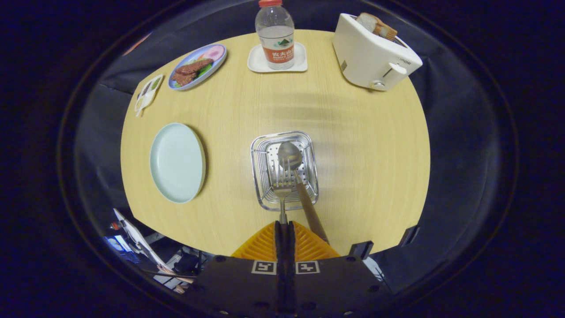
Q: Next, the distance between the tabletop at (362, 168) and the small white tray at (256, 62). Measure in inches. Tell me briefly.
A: ~14.8 inches
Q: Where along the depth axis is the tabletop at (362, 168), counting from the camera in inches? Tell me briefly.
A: Roughly 10.6 inches from the viewpoint.
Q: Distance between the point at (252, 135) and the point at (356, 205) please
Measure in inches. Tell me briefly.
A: Roughly 11.0 inches in a straight line.
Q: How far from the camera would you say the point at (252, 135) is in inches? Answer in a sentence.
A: The camera is 10.9 inches from the point at (252, 135).
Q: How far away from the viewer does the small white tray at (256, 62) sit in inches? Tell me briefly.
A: About 10.1 inches from the camera.
